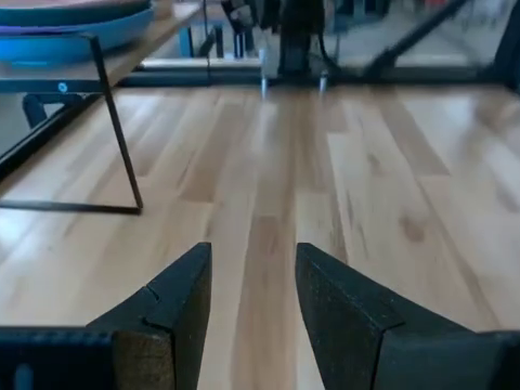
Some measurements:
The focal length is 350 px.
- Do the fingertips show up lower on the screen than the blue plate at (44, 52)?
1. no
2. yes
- 2
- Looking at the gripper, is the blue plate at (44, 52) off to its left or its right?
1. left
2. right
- 1
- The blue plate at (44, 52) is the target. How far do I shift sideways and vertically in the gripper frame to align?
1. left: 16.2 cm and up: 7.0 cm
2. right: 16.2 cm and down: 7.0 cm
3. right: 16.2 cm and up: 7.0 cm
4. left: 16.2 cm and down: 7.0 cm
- 1
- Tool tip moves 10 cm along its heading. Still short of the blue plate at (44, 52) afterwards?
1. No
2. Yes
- 2
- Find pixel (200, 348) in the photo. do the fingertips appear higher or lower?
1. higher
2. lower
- 1
